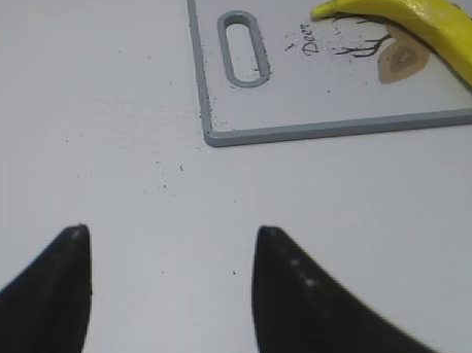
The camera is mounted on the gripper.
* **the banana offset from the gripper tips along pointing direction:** 15 inches.
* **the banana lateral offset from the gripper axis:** Right by 9 inches.
